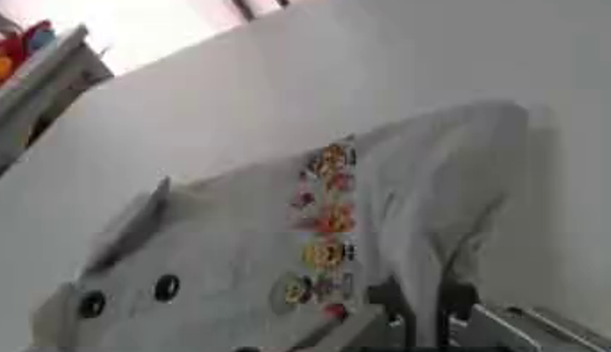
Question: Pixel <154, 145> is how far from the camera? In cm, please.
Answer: 53.7

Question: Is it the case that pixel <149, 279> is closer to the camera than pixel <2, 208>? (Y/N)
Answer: Y

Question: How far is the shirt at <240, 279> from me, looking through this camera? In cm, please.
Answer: 30.1

